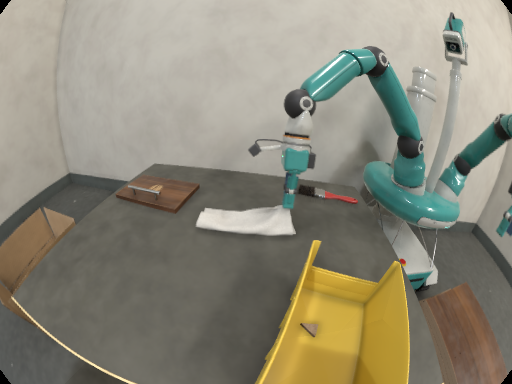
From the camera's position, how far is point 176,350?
191 mm

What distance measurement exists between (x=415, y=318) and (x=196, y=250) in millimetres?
501

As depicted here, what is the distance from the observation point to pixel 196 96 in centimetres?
90.6

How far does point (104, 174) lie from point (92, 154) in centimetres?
21.8

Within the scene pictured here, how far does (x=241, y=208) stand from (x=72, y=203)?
1.63 meters

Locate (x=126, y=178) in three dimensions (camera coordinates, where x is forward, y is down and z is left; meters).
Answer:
(1.230, -0.106, 1.018)

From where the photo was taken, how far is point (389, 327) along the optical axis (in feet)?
0.52

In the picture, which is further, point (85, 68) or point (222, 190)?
point (85, 68)

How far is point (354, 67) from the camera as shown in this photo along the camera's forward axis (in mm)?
331

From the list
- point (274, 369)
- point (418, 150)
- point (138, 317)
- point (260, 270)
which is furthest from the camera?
point (418, 150)

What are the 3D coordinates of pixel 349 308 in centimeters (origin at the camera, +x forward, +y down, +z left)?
(26.7, 21.3, -17.1)

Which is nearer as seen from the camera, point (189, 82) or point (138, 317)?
point (138, 317)

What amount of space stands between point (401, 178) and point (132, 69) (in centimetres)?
153.3

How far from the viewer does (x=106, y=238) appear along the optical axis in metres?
0.36

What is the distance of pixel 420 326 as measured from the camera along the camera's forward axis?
200 millimetres

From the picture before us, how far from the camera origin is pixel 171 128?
1.01m

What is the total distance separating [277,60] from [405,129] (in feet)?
2.21

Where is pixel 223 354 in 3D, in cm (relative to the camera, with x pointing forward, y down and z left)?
(19.9, 23.7, 4.7)

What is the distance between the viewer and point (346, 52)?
1.090 ft

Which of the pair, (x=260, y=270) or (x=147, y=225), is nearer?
(x=260, y=270)

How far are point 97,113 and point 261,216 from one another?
1.49 metres

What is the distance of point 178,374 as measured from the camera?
157 millimetres

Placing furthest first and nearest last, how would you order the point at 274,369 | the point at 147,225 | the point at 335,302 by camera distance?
1. the point at 147,225
2. the point at 335,302
3. the point at 274,369
